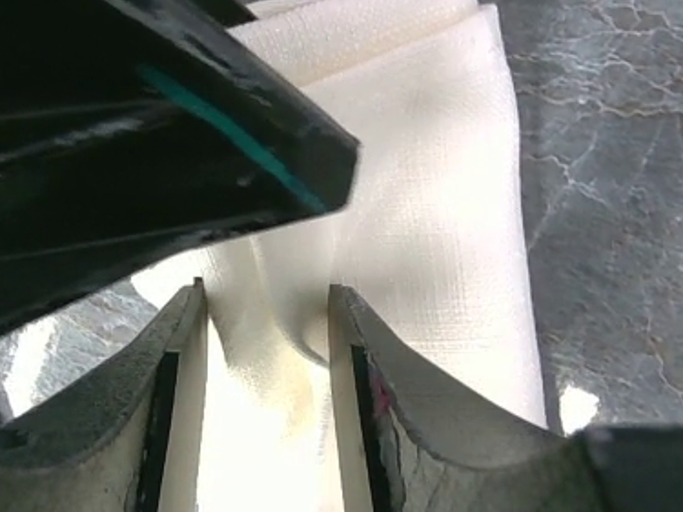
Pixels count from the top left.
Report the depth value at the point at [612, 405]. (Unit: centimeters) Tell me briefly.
Close to 16.4 cm.
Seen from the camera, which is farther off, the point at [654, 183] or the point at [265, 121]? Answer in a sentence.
The point at [654, 183] is deeper.
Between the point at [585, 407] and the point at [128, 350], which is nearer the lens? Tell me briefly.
The point at [128, 350], it seems.
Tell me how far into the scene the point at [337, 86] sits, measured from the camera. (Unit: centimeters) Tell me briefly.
13.4 cm or so.
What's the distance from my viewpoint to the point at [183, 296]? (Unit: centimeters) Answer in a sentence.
I'd say 13.7 cm.
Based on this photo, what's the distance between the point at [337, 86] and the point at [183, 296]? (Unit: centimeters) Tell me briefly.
5.0 cm
